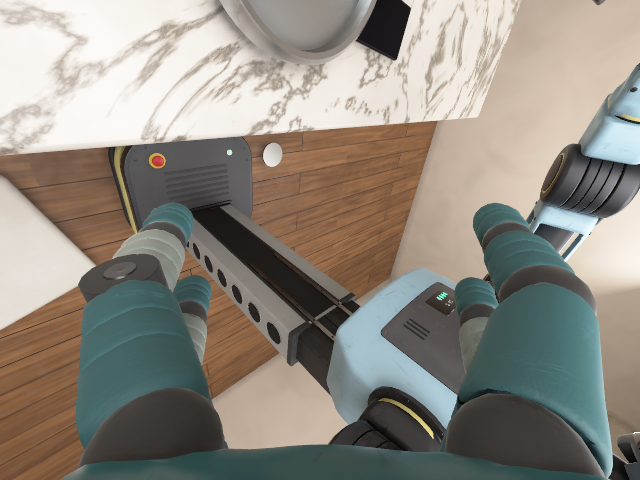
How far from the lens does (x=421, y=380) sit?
0.37 meters

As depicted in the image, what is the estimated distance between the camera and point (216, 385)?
2021mm

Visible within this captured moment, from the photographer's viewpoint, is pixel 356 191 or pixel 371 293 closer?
pixel 356 191

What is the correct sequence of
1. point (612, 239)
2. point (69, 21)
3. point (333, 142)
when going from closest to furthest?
point (69, 21) < point (333, 142) < point (612, 239)

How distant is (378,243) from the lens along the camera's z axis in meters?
2.84

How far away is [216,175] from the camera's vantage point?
103.4cm

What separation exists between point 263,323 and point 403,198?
2.36 m

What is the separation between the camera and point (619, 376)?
2.17 metres

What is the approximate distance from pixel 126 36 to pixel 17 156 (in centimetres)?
84.3

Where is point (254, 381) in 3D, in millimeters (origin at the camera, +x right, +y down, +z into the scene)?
(-510, 1102, 2206)

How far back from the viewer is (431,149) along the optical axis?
266.6 centimetres

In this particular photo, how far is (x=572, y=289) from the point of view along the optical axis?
0.209 ft

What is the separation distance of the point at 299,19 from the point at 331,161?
138.8 cm

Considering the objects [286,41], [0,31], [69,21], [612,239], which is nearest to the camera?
[0,31]

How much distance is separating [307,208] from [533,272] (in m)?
1.79

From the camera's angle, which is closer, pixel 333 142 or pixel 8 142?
pixel 8 142

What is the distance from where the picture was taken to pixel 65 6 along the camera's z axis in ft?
0.93

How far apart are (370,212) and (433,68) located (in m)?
1.68

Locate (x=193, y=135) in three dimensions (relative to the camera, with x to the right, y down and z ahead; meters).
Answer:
(-0.189, -0.156, 0.424)

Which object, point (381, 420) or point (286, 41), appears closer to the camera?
point (381, 420)

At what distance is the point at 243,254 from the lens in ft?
2.75

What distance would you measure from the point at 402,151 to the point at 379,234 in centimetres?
80.1

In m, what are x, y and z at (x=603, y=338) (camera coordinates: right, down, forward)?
(2.167, 0.753, 2.165)
